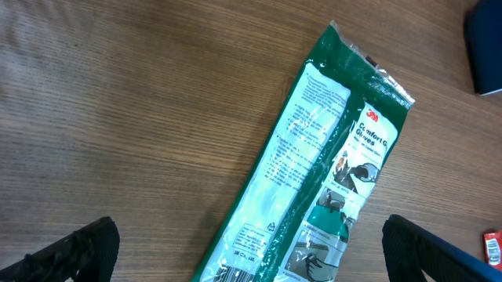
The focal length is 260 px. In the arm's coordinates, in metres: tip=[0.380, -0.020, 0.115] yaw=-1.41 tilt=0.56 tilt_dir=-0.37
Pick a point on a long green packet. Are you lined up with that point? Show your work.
Long green packet: at (281, 240)
Spot straight below the gripper: (204, 182)
Error right in the image ~ 0.066 m
Error up in the image ~ -0.052 m
Image right, in the arm's axes = (cos(yaw), sin(yaw)) = (cos(-1.41), sin(-1.41)) = (0.160, -0.987)
Image up, in the arm's axes = (-sin(yaw), cos(yaw)) = (0.987, 0.160)
Move = error right * image right + error up * image up = 0.066 * (0.160, -0.987) + (-0.052) * (0.987, 0.160) = (-0.041, -0.073) m
New position = tip + move = (0.380, -0.020) + (-0.041, -0.073) = (0.339, -0.093) m
Length of the move = sqrt((-0.041)**2 + (-0.073)**2) = 0.084 m
Lined up (within 0.02 m)? 0.084 >= 0.02, so no
